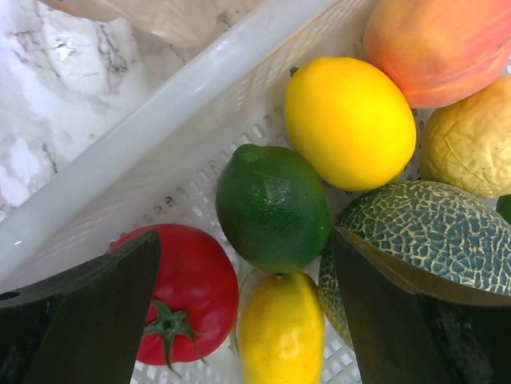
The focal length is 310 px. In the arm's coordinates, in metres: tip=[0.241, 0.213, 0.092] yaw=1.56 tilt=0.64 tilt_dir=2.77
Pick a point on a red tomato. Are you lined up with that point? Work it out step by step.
Red tomato: at (196, 288)
Spot straight below the gripper: (237, 223)
Offset right in the image ~ -0.024 m
Offset up in the image ~ -0.030 m
Image right, in the arm's axes = (cos(yaw), sin(yaw)) = (cos(1.56), sin(1.56)) = (0.011, 1.000)
Image up, in the arm's axes = (-sin(yaw), cos(yaw)) = (-1.000, 0.011)
Move = offset right * image right + offset up * image up = -0.024 * (0.011, 1.000) + (-0.030) * (-1.000, 0.011) = (0.030, -0.024) m
Target = tip + move = (0.241, 0.213) + (0.030, -0.024) = (0.271, 0.189) m
Length of the move = sqrt(0.030**2 + (-0.024)**2) = 0.038 m
Lined up (within 0.02 m)? 0.038 >= 0.02, so no
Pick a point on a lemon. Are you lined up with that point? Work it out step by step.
Lemon: at (350, 123)
Spot straight below the gripper: (237, 223)
Offset right in the image ~ 0.057 m
Offset up in the image ~ 0.051 m
Image right, in the arm's axes = (cos(yaw), sin(yaw)) = (cos(1.56), sin(1.56)) = (0.011, 1.000)
Image up, in the arm's axes = (-sin(yaw), cos(yaw)) = (-1.000, 0.011)
Move = offset right * image right + offset up * image up = 0.057 * (0.011, 1.000) + 0.051 * (-1.000, 0.011) = (-0.050, 0.058) m
Target = tip + move = (0.241, 0.213) + (-0.050, 0.058) = (0.191, 0.271) m
Length of the move = sqrt((-0.050)**2 + 0.058**2) = 0.077 m
Lined up (within 0.02 m)? 0.077 >= 0.02, so no
